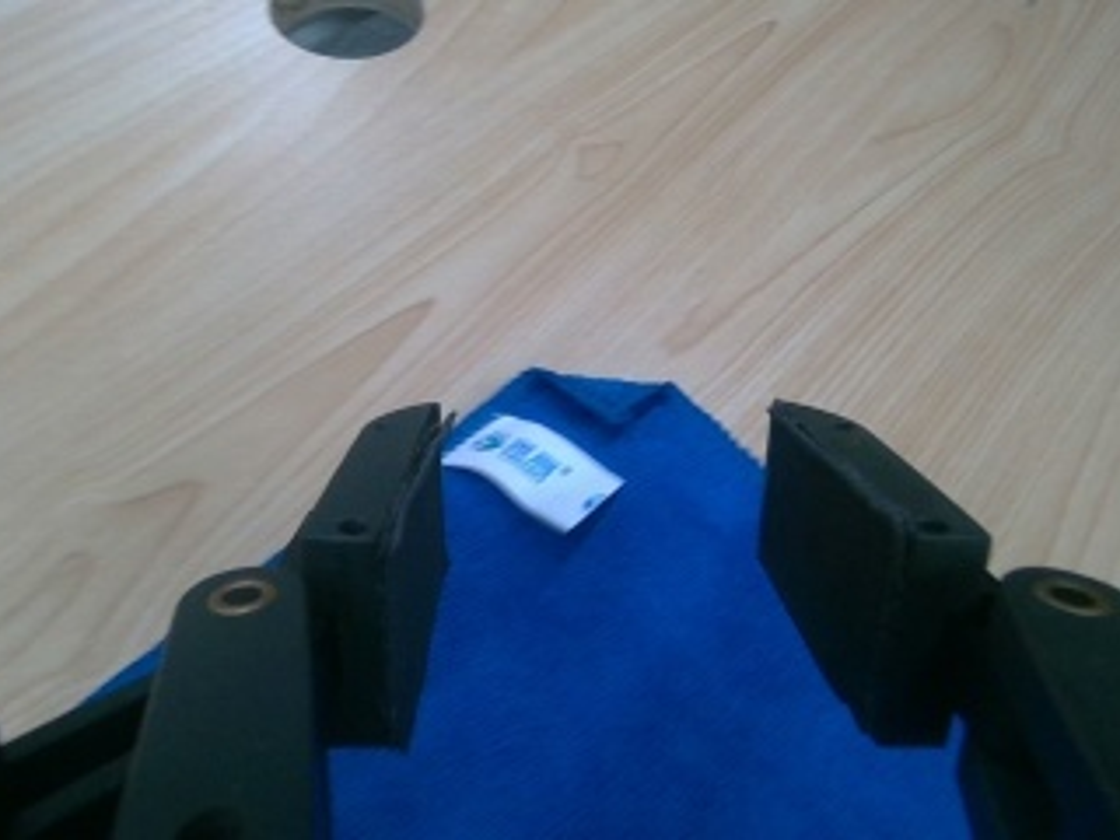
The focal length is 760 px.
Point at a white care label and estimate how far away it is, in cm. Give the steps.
Position in the image: (516, 453)
Edges: (477, 435), (595, 503)
Apparent size = sqrt((595 - 477)^2 + (503 - 435)^2) = 136 px
Physical size ≈ 3.0 cm
Depth = focal length * physical size / apparent size = 760 * 3.0 / 136 = 16.8 cm
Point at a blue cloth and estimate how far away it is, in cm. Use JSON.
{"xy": [631, 715], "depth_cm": 15.4}
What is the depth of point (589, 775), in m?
0.147
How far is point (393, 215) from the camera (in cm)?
21.0
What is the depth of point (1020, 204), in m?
0.242
